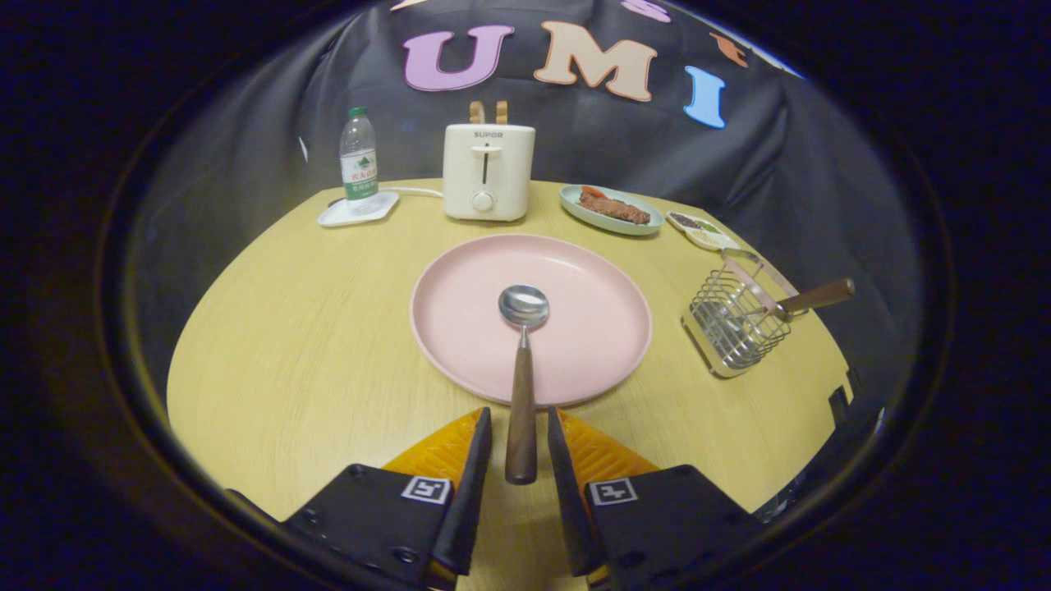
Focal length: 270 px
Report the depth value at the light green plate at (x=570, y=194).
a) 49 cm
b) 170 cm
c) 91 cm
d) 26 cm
a
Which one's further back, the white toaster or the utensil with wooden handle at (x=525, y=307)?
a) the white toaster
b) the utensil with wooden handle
a
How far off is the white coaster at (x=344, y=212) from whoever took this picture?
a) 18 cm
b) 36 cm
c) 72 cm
b
